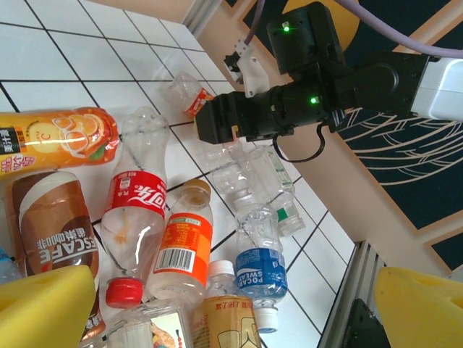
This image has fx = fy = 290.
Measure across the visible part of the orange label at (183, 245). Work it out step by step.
Actual size ≈ 5.2 cm
Edges: (162, 240), (210, 252)
Size in the image = sqrt((210 - 162)^2 + (252 - 240)^2) = 49 px
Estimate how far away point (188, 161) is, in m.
0.45
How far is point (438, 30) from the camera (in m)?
0.54
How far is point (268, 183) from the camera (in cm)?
49.5
